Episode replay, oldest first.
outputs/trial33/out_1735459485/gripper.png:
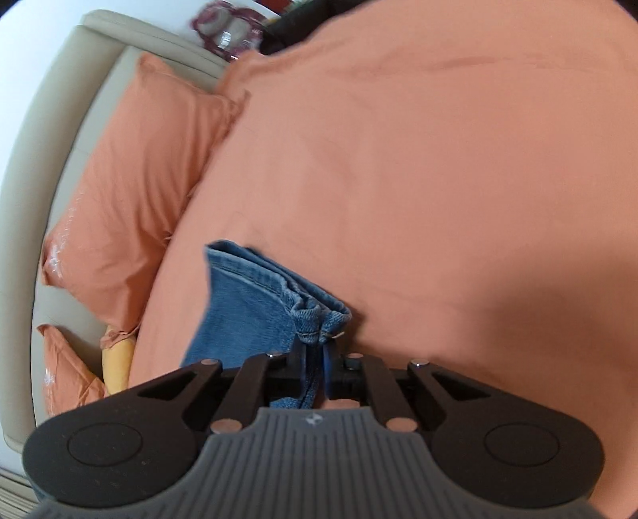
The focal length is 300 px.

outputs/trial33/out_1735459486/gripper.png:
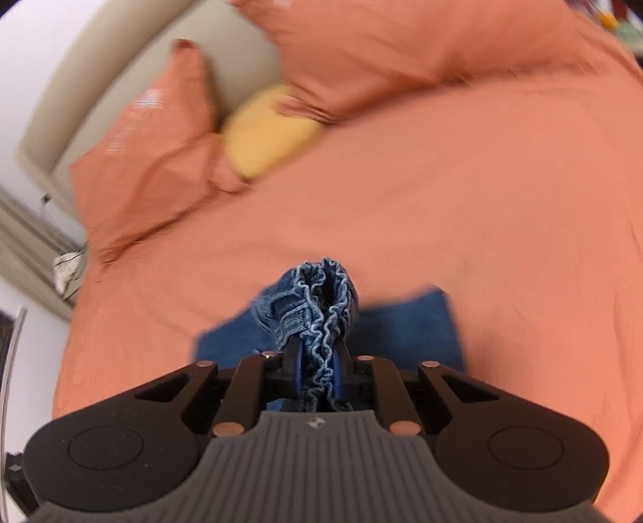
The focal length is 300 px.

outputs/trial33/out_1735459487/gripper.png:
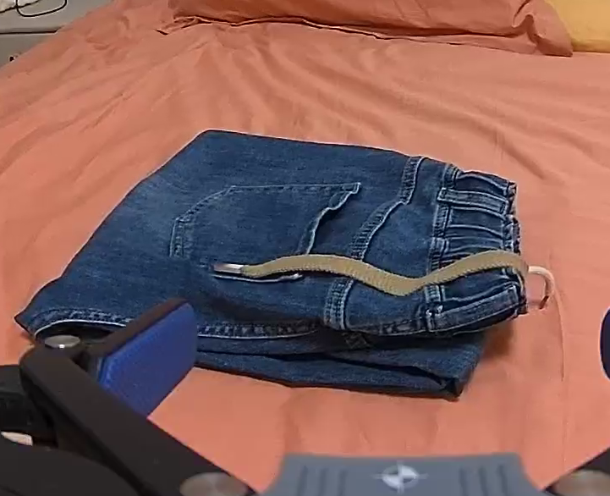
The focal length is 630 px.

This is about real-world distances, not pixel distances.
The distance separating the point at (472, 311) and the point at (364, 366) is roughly 8 cm.
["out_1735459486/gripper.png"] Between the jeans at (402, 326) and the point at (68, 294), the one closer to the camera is the jeans at (402, 326).
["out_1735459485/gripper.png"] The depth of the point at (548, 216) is 9 cm.
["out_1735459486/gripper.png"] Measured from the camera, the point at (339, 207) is 42 cm away.
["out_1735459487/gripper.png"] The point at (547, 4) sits 88 cm from the camera.
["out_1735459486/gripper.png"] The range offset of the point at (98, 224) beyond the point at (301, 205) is 23 cm.
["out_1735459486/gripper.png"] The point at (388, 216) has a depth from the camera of 37 cm.
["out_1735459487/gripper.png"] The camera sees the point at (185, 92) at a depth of 83 cm.
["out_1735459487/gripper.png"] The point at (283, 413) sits 40 cm from the camera.
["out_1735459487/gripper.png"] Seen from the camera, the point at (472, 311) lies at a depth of 38 cm.
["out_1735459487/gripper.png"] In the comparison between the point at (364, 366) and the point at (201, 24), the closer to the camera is the point at (364, 366).
